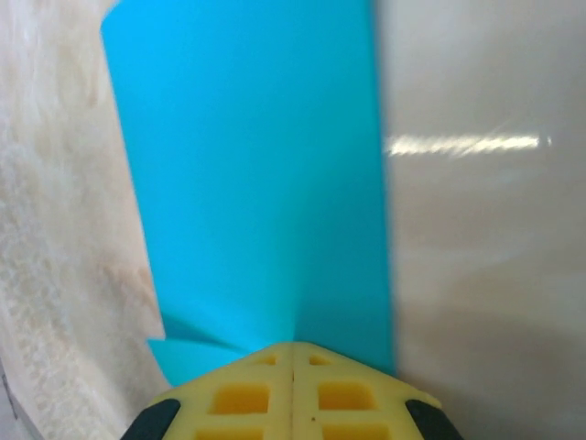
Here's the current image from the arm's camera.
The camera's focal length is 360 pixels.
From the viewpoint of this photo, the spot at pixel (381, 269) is 71 millimetres away.
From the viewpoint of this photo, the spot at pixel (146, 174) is 119 millimetres away.
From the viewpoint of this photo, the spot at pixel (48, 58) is 147 millimetres away.
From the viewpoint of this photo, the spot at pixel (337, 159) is 71 millimetres away.
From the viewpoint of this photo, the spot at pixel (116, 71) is 116 millimetres away.
